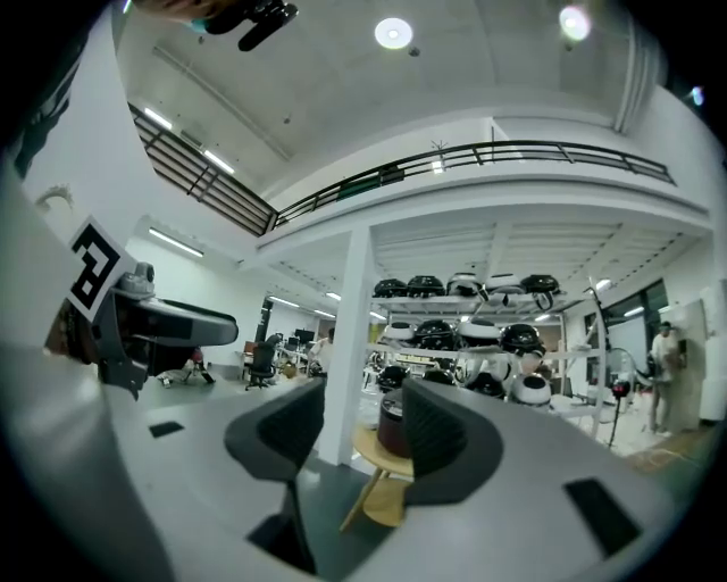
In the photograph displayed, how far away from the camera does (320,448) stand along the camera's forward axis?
1225 millimetres

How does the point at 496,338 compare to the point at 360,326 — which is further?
the point at 360,326

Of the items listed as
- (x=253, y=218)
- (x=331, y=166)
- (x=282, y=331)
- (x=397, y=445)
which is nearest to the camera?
(x=397, y=445)

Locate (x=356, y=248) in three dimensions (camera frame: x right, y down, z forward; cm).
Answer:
(-9.1, -46.9, 175.0)

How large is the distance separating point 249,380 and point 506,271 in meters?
5.861

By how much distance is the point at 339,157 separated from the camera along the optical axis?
3.236 metres

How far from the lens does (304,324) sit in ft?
22.068

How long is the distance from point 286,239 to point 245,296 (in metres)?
2.444

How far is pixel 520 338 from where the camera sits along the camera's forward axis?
94.7 centimetres

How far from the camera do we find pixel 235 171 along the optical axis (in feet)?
13.224

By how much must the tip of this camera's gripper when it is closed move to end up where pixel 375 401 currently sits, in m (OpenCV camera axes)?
(0.098, 0.884, 1.230)

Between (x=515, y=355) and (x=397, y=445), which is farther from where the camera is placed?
(x=515, y=355)

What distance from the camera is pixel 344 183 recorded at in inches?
102.88

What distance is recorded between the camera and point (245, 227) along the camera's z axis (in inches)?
113.78

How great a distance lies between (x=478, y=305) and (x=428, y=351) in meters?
0.637

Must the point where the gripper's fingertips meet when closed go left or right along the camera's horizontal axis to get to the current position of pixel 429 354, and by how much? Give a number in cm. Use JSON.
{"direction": "right", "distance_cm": 49.9}

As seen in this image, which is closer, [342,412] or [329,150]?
[342,412]

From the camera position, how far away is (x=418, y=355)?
125.0cm

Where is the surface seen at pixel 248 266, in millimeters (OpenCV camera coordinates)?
(-2595, -598, 3366)

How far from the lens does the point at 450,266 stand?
108.60 inches

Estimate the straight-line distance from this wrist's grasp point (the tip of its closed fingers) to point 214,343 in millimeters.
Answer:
136

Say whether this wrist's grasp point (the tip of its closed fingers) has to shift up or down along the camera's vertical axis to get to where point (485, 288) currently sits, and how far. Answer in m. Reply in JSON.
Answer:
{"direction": "up", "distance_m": 0.094}

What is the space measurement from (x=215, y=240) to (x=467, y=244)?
4.226m

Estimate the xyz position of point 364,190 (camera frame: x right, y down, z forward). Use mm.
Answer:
(-12, -1548, 2349)

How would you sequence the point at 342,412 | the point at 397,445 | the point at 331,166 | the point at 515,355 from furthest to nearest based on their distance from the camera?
the point at 331,166 > the point at 342,412 > the point at 515,355 > the point at 397,445

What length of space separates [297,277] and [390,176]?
2892 millimetres

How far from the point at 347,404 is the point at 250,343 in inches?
148.20
